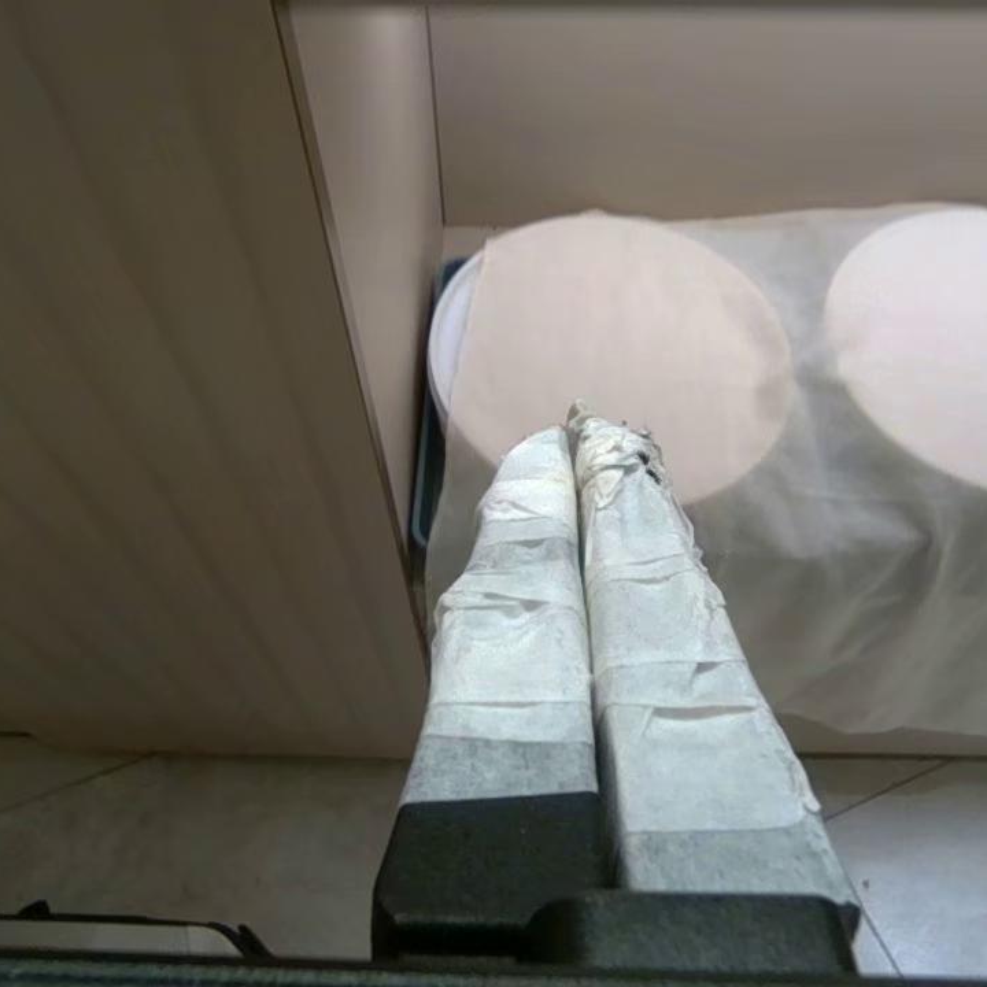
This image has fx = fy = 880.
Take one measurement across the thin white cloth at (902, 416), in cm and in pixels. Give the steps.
Physical span ~ 42.6 cm
Endpoints: (899, 729), (905, 205)
Span in the image = sqrt((905 - 899)**2 + (729 - 205)**2) = 524 px
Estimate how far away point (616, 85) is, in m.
0.61
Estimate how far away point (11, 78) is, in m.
0.25
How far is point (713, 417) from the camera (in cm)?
55.9
